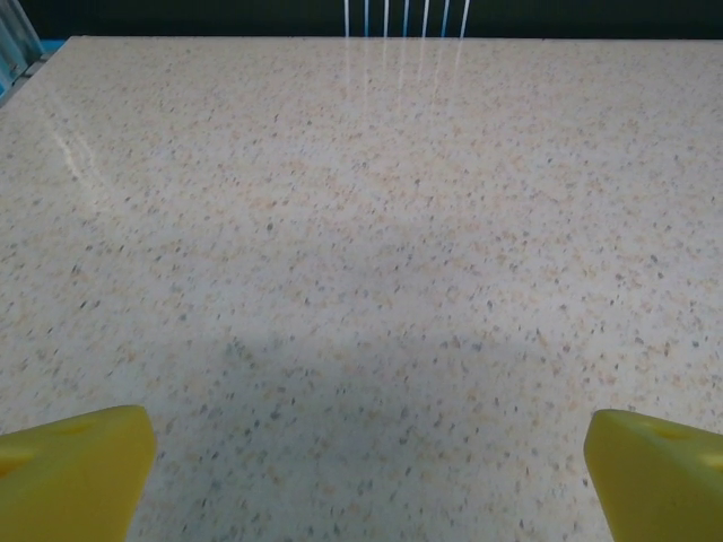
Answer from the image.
(1) Camera-to-spot at pixel <262, 268> range? Answer in a sentence.
Solution: It's roughly 9.1 inches from the lens.
(2) Give the 3D distance separating the spot at pixel <156, 35> and the spot at pixel <262, 268>. Tell me briefly.
Solution: Best guess: 13.2 inches.
(3) What's the spatial distance between the spot at pixel <568, 338> and the spot at pixel <33, 128>? Tell me briefly.
Solution: About 14.9 inches apart.
(4) how far away is the spot at pixel <419, 145> from the camera in this shot
Tell me briefly.
Solution: Maybe 11.8 inches.
(5) I'd like to know which is nearer the camera: the spot at pixel <33, 128> or the spot at pixel <156, 35>. Answer in a sentence.
Solution: It looks like the spot at pixel <33, 128> is nearer.
(6) How far does the camera sit from the spot at pixel <568, 338>? Tell me briefly.
Solution: 8.1 inches, roughly.
